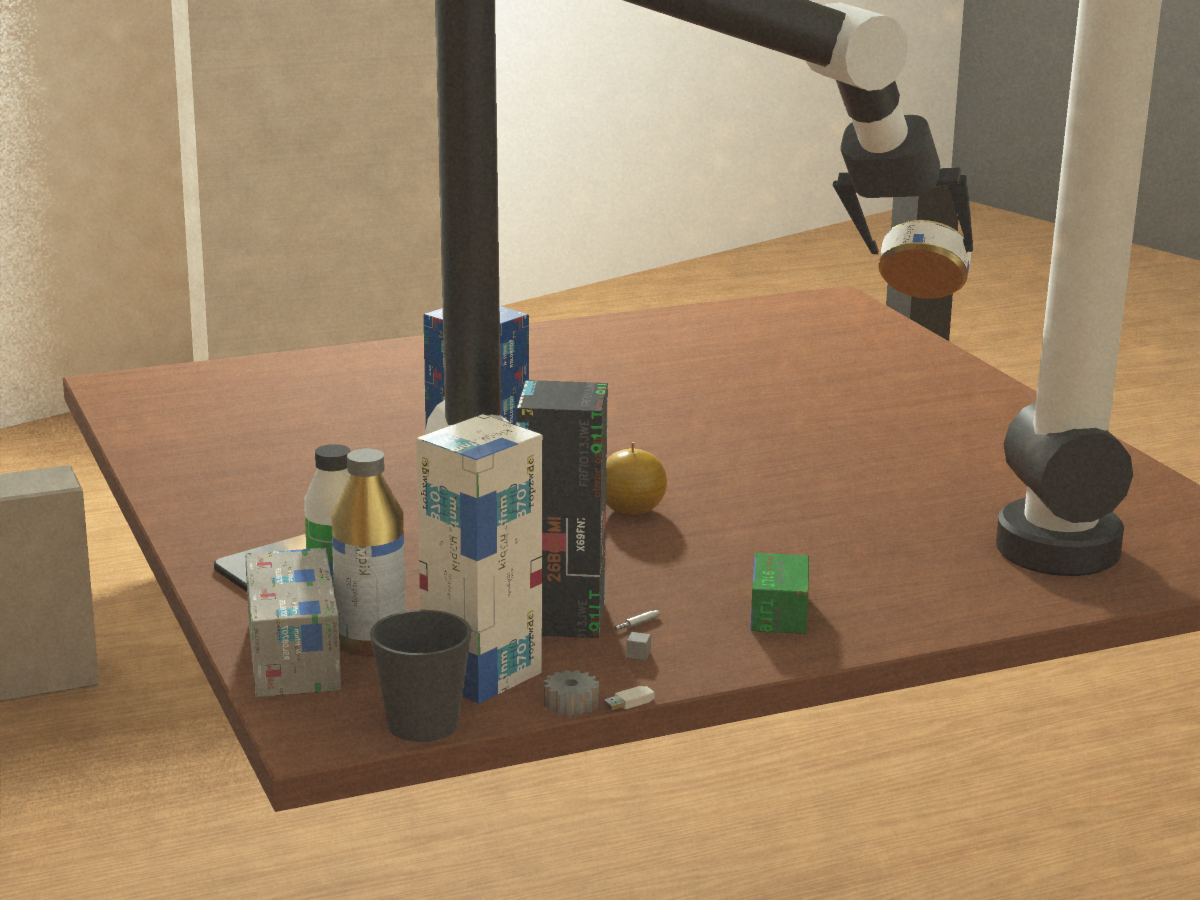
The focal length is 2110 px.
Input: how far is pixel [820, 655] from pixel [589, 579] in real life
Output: Approximately 0.20 m.
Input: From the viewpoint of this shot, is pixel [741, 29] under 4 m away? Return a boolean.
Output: true
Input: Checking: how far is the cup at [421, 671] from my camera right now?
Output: 1.59 m or so.
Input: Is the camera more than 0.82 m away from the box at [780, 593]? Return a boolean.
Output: true
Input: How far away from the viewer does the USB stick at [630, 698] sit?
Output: The USB stick at [630, 698] sits about 1.68 m away.
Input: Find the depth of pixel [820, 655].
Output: Depth: 1.77 m.
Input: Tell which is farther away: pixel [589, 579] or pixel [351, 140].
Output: pixel [351, 140]
